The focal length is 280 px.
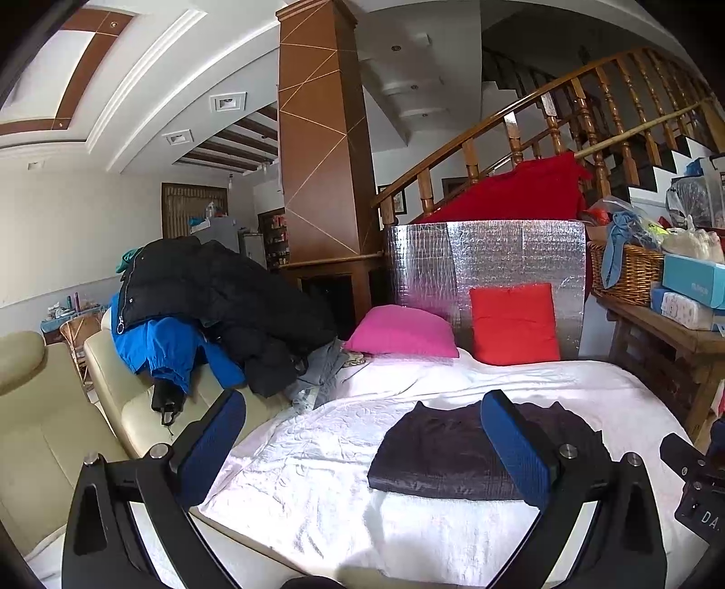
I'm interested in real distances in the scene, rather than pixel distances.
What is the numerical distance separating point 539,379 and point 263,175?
17.723ft

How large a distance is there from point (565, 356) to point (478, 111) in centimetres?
400.6

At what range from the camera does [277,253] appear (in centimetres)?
500.5

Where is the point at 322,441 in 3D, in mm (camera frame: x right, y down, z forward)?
(-102, 343, 666)

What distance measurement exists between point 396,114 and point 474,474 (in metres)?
4.392

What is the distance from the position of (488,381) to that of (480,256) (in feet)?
1.992

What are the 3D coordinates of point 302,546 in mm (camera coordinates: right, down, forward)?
(-104, 418, 352)

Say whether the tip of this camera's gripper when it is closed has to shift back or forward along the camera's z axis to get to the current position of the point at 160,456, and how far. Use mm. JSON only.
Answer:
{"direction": "back", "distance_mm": 68}

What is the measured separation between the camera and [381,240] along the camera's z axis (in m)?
1.368

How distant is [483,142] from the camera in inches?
140.87

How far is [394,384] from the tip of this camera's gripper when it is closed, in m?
0.824

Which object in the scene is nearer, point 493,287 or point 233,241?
point 493,287

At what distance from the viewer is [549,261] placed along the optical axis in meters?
1.051

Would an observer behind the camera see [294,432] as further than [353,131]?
No

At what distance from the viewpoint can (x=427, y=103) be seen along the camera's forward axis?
3080mm

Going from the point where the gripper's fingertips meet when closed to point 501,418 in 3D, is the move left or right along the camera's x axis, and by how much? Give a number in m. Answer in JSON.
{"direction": "right", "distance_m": 0.054}

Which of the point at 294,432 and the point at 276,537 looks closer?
the point at 276,537

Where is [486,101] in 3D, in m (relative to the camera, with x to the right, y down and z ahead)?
(1.802, -2.997, 2.857)

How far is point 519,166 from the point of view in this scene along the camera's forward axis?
1.031 metres

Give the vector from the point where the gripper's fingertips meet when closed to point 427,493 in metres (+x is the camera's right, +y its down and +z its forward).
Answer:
(0.121, 0.299, 0.287)

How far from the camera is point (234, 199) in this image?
459.1 centimetres

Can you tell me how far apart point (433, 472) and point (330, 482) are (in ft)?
0.723

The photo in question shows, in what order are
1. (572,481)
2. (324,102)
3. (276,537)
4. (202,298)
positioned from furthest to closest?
(324,102) > (202,298) > (276,537) > (572,481)

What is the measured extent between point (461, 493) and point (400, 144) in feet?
15.963

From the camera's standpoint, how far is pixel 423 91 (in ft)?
8.958

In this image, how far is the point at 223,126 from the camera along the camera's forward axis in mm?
2531

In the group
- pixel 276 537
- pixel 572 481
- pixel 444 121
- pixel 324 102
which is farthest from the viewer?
pixel 444 121
